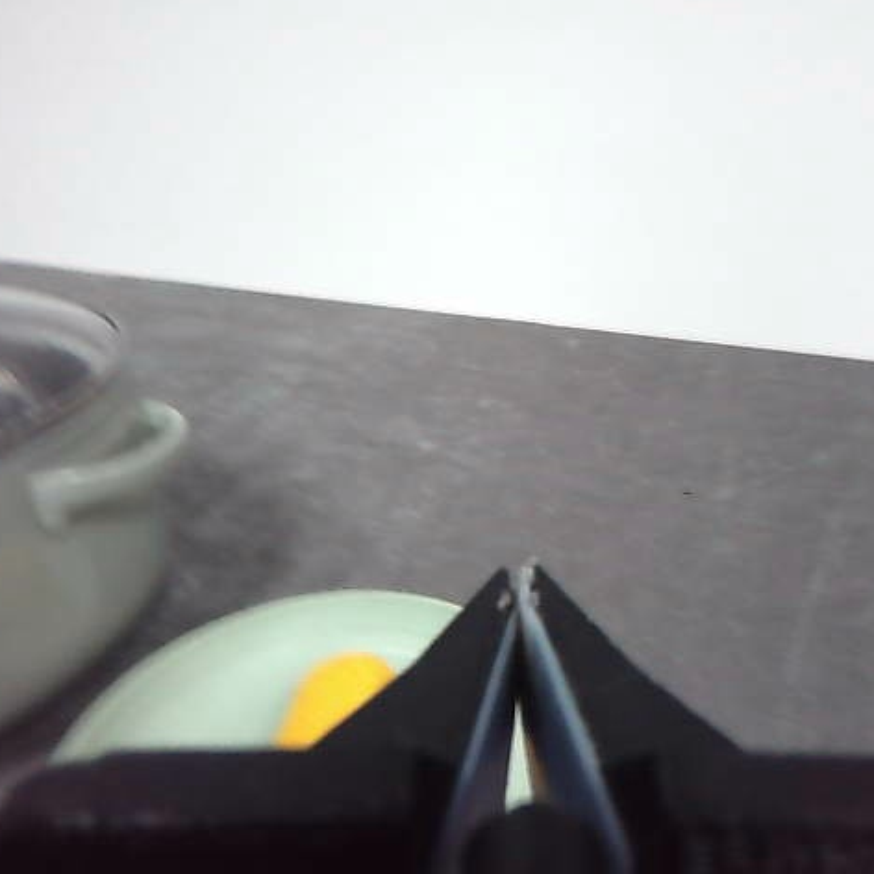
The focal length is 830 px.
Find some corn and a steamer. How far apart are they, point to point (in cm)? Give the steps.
Corn: at (336, 697), depth ≈ 33.0 cm
Steamer: at (6, 543), depth ≈ 31.2 cm
Difference in the image plane ≈ 13.4 cm
Depth difference = 33.0 - 31.2 = 1.8 cm
Distance = sqrt(difference in the image plane^2 + depth difference^2) = sqrt(13.4^2 + 1.8^2) = 13.5 cm
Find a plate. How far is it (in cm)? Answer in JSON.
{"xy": [212, 680], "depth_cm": 37.5}
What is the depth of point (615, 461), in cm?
58.6
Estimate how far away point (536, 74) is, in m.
0.728
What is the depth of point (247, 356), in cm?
74.5
